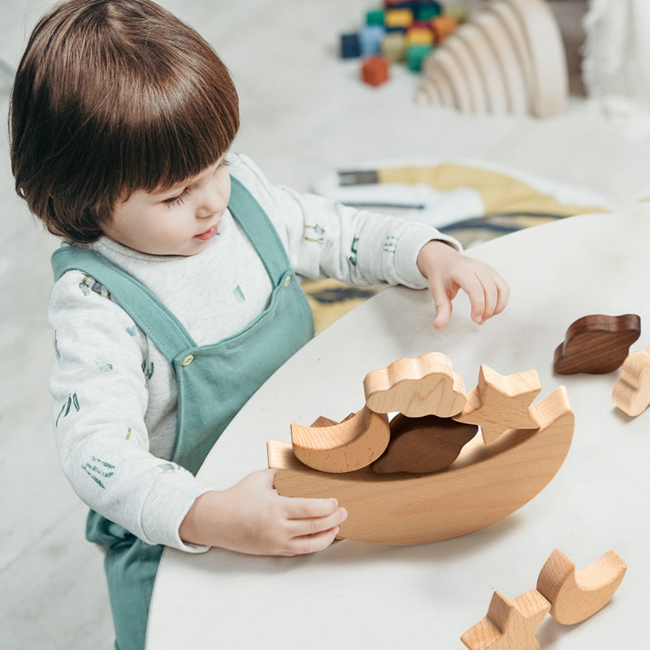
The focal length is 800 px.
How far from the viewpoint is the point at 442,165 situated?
1648mm

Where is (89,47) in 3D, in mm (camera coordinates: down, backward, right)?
(-215, -617, -182)

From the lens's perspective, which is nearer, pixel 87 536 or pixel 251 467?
pixel 251 467

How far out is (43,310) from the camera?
5.11 feet

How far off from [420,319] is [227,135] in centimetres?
24

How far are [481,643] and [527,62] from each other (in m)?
1.60

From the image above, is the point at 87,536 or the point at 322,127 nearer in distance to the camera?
the point at 87,536

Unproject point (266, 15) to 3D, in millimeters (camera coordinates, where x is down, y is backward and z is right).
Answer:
(-903, -2318, -169)

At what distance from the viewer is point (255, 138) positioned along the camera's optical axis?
1.90m

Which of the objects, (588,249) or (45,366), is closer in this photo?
(588,249)

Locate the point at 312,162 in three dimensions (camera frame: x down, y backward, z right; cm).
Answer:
(-37, -181, -3)

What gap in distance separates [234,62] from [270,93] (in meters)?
0.18

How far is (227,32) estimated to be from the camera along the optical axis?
224cm

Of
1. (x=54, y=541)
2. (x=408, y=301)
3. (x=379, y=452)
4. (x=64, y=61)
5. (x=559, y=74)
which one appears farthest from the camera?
(x=559, y=74)

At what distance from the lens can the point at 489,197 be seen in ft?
4.99

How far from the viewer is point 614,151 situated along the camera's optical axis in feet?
5.67

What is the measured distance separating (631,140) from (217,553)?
4.93 ft

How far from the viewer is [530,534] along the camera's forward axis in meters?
0.57

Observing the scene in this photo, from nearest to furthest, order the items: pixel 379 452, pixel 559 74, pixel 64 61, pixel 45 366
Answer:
pixel 379 452 → pixel 64 61 → pixel 45 366 → pixel 559 74

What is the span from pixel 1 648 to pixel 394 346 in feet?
2.57

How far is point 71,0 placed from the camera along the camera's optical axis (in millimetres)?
668

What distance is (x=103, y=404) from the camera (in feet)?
2.11

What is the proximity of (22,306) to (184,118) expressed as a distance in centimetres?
106
